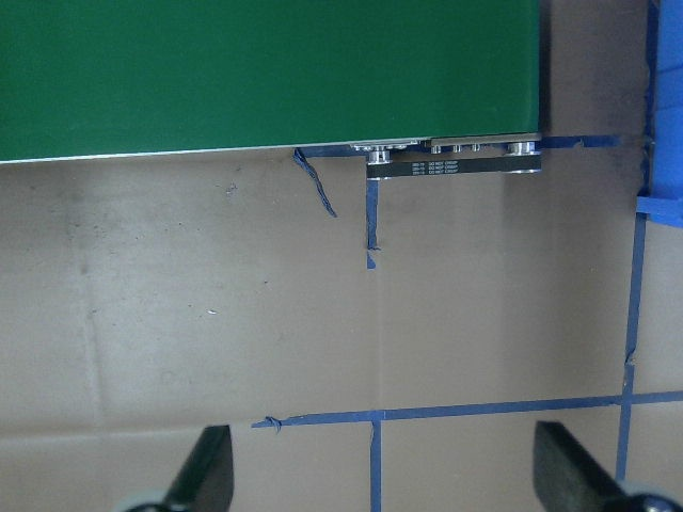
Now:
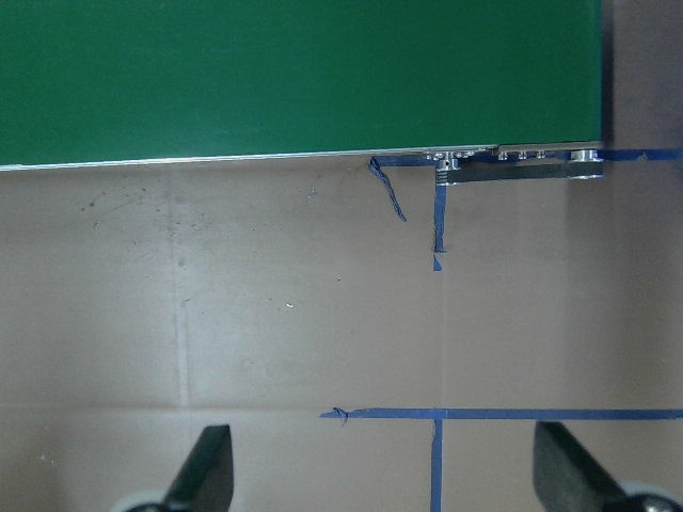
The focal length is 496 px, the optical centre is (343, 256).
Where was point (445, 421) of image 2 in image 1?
[383, 423]
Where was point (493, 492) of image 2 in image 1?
[433, 489]
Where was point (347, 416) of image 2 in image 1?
[280, 424]
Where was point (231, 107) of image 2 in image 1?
[125, 95]
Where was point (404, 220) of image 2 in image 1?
[334, 215]
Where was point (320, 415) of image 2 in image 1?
[252, 425]
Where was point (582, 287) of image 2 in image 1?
[518, 280]
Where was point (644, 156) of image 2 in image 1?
[580, 143]
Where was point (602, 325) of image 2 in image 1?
[538, 318]
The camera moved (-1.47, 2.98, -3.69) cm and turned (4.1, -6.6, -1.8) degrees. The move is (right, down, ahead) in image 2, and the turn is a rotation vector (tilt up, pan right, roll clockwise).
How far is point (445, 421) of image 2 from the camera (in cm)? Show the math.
Match in image 1: (383, 423)
Lens distortion: small
Without the rotation = (383, 423) rotated by (-4.1, 6.6, 1.8) degrees = (437, 469)
Shift in y = 469 − 421 = 48 px
Pixels from centre = 469 − 256 = 213 px
Depth = (focal length × move down − pixels from centre × move ahead) / shift = (496 × 2.98 − 213 × (-3.69)) / 48 = (1478.08 − (-785.97)) / 48 = 2264.05 / 48 = 47.2 cm
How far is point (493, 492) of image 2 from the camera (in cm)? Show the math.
Match in image 1: (433, 489)
Lens distortion: small
Without the rotation = (433, 489) rotated by (-4.1, 6.6, 1.8) degrees = (490, 545)
Shift in y = 545 − 492 = 53 px
Pixels from centre = 545 − 256 = 289 px
Depth = (focal length × move down − pixels from centre × move ahead) / shift = (496 × 2.98 − 289 × (-3.69)) / 53 = (1478.08 − (-1066.41)) / 53 = 2544.49 / 53 = 48.0 cm
